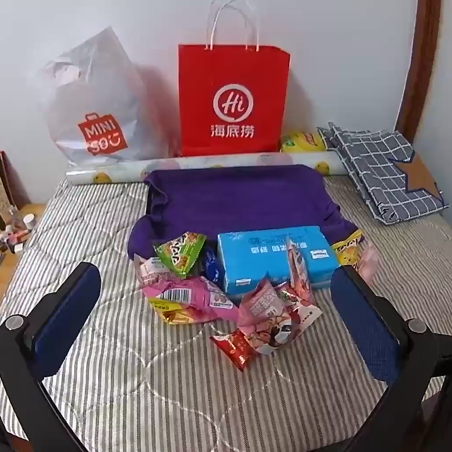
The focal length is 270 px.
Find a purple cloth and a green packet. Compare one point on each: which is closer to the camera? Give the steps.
Purple cloth: at (211, 202), depth ≈ 52.3 cm
Green packet: at (179, 253), depth ≈ 33.8 cm
Compare the depths: 33.8 < 52.3
Closer: green packet
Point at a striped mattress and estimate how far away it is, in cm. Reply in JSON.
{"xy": [143, 388], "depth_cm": 23.8}
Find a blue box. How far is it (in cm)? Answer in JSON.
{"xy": [256, 254], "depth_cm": 34.3}
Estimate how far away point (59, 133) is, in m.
0.524
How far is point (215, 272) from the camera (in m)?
0.336
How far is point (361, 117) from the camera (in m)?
0.719
